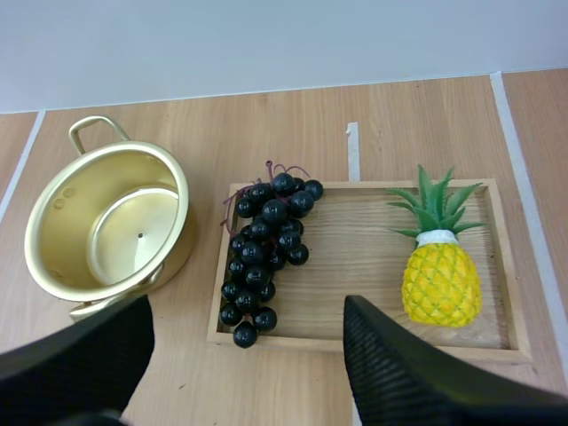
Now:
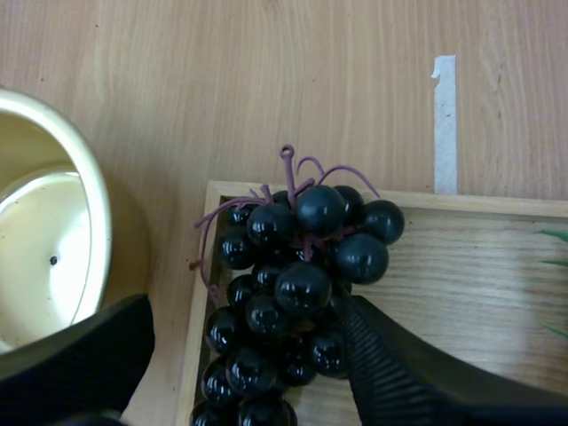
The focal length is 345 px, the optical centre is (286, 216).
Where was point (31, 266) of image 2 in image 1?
[127, 239]
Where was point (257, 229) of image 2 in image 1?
[255, 193]
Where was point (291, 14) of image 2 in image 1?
[274, 106]
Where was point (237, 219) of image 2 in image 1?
[245, 195]
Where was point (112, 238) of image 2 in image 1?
[189, 198]
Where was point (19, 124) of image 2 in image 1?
[139, 157]
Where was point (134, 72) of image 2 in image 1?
[188, 137]
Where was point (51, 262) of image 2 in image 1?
[139, 236]
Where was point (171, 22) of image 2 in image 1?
[209, 112]
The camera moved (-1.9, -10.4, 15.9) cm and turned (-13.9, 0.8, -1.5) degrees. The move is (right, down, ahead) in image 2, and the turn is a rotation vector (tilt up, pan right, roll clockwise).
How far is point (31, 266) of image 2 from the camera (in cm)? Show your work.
In image 1: (127, 239)
Lens distortion: small
Without the rotation = (127, 239) rotated by (13.9, -0.8, 1.5) degrees = (119, 150)
Disparity in y = 150 − 266 = -116 px
Pixels from centre = 150 − 216 = -66 px
Depth = (focal length × move down − pixels from centre × move ahead) / disparity = (345 × (-10.4) − (-66) × 15.9) / (-116) = (-3588 − (-1049.4)) / (-116) = -2538.6 / (-116) = 21.9 cm
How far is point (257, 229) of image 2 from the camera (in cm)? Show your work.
In image 1: (255, 193)
Lens distortion: small
Without the rotation = (255, 193) rotated by (13.9, -0.8, 1.5) degrees = (250, 105)
Disparity in y = 105 − 229 = -124 px
Pixels from centre = 105 − 216 = -111 px
Depth = (focal length × move down − pixels from centre × move ahead) / disparity = (345 × (-10.4) − (-111) × 15.9) / (-124) = (-3588 − (-1764.9)) / (-124) = -1823.1 / (-124) = 14.7 cm
